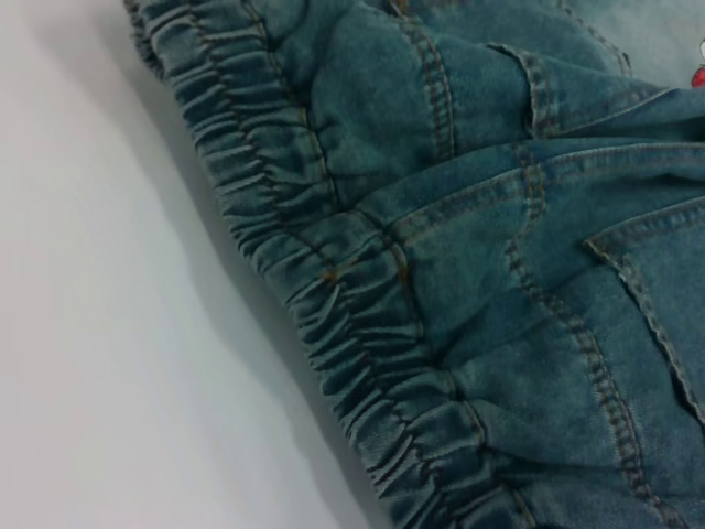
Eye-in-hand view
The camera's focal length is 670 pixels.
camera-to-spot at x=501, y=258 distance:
10.4 inches
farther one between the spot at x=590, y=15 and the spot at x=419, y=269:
the spot at x=590, y=15
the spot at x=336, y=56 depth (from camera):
10.2 inches
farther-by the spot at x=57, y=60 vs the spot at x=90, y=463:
2.1 inches
